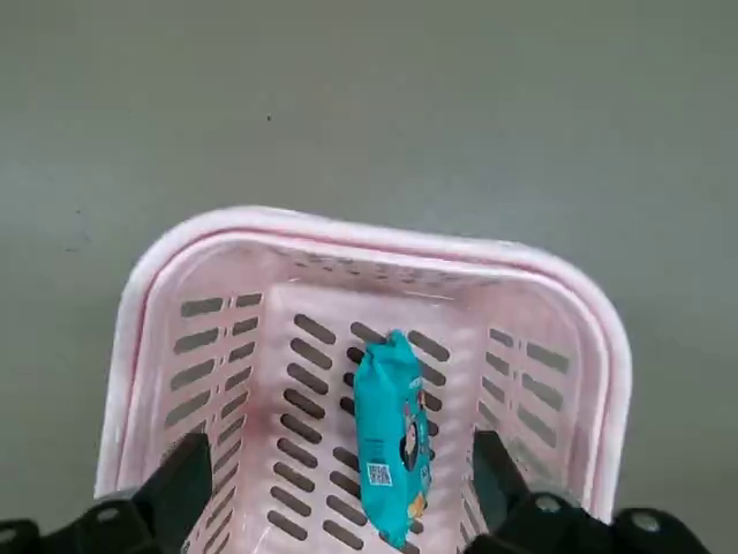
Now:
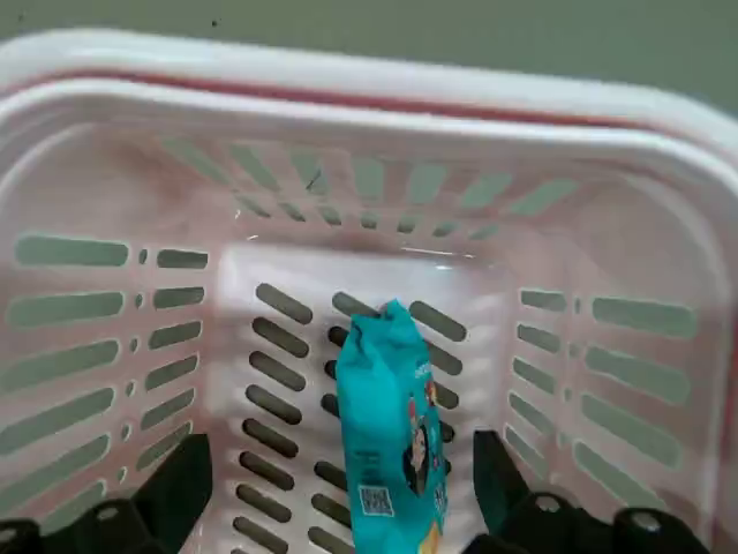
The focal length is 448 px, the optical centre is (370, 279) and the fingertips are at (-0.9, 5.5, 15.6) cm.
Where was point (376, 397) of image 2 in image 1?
[382, 401]
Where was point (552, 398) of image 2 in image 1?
[503, 406]
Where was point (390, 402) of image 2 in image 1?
[391, 405]
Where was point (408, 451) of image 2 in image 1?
[403, 440]
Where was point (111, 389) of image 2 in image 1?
[209, 390]
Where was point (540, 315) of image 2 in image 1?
[499, 347]
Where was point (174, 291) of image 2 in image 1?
[243, 322]
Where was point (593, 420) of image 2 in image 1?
[523, 422]
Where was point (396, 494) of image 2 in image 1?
[393, 470]
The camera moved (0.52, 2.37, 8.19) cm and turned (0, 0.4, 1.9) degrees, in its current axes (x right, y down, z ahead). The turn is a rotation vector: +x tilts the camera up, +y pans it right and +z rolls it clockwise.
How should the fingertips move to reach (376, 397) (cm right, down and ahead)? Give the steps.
Same point in image 1: (382, 401)
Lens distortion: small
With the camera's turn undone = (382, 401) rotated by (0, -0.4, -1.9) degrees = (383, 401)
Parallax in x = 383 - 376 = 7 px, too small to triangulate
Depth by eye ≈ 19.1 cm
Right of the camera = (x - centre x) × depth / focal length = (376 - 370) × 19.1 / 448 = 0.3 cm
Down from the camera = (y - centre y) × depth / focal length = (397 - 279) × 19.1 / 448 = 5.0 cm
Offset = (right, down, depth) - fingertips = (0.3, 5.0, 19.1) - (-0.9, 5.5, 15.6) = (1.2, -0.5, 3.5) cm
Is that point where the fingertips would close? no
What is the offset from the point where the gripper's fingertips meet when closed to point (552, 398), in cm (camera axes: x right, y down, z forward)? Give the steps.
Same point in image 1: (503, 406)
Lens distortion: small
With the camera's turn undone = (503, 406) rotated by (0, -0.4, -1.9) degrees = (504, 401)
Parallax in x = 504 - 552 = -48 px
Pixels from centre = 504 - 370 = 134 px
Depth = (focal length × move right - pixels from centre × move ahead) / parallax = (448 × 0.52 - 134 × 8.19) / (-48) = (232.96 - 1097.46) / (-48) = -864.5 / (-48) = 18.0 cm
Right of the camera = (x - centre x) × depth / focal length = (552 - 370) × 18.0 / 448 = 7.3 cm
Down from the camera = (y - centre y) × depth / focal length = (398 - 279) × 18.0 / 448 = 4.8 cm
Offset = (right, down, depth) - fingertips = (7.3, 4.8, 18.0) - (-0.9, 5.5, 15.6) = (8.2, -0.7, 2.4) cm
Is that point where the fingertips would close? no
